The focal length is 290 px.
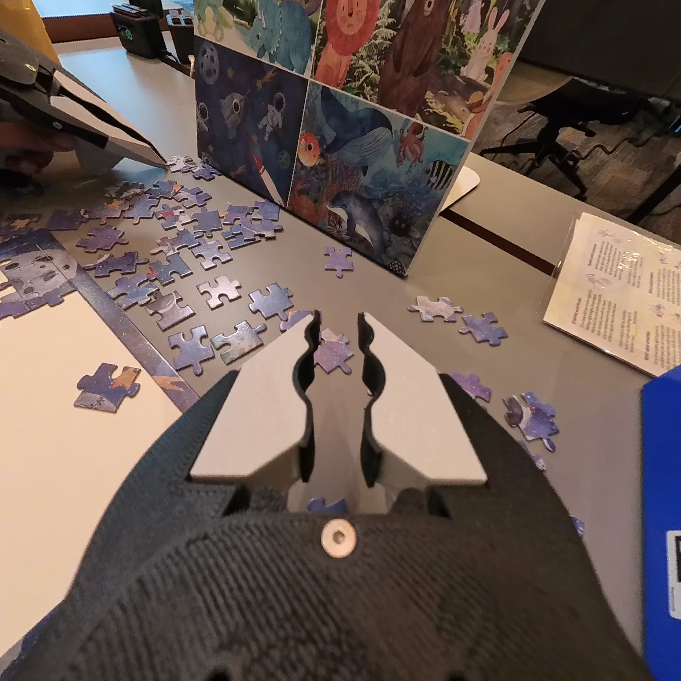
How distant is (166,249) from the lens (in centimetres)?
26.6

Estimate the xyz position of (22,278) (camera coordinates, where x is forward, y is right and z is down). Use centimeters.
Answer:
(23.5, -26.1, -5.1)

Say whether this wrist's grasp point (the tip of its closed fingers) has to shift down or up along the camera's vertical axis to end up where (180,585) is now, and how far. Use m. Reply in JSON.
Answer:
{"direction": "down", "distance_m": 0.052}

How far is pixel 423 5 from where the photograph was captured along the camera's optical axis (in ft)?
0.607

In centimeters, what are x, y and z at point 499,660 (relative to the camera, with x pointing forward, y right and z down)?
(3.8, 2.1, 4.3)

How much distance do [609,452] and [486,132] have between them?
2802 millimetres

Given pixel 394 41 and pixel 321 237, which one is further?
pixel 321 237

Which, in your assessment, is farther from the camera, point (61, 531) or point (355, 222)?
point (355, 222)

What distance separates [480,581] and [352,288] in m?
0.232

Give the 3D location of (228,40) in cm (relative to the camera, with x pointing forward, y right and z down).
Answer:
(26.7, -10.4, -28.1)

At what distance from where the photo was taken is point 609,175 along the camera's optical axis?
1959 mm

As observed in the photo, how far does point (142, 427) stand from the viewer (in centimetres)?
17.9

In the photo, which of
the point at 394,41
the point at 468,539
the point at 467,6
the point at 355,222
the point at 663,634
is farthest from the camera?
the point at 355,222

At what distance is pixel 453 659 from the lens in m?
0.038

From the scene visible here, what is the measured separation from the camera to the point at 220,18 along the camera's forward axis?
0.263 metres

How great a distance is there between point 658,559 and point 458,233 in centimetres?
29.0

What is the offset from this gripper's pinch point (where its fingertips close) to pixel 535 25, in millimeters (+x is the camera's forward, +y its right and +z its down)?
(30, 124, -187)

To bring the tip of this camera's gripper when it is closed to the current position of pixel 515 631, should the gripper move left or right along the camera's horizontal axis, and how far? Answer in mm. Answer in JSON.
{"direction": "right", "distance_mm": 25}

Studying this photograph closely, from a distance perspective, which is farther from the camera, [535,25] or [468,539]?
[535,25]

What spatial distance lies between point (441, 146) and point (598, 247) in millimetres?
243

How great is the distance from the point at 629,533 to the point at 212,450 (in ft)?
0.794

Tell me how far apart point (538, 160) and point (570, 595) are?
2.284 meters

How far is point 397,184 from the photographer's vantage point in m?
0.238

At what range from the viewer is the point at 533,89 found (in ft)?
0.654

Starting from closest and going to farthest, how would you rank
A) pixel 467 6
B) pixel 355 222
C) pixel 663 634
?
pixel 663 634 → pixel 467 6 → pixel 355 222

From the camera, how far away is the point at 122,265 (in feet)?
0.824

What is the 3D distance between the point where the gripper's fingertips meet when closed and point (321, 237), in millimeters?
170
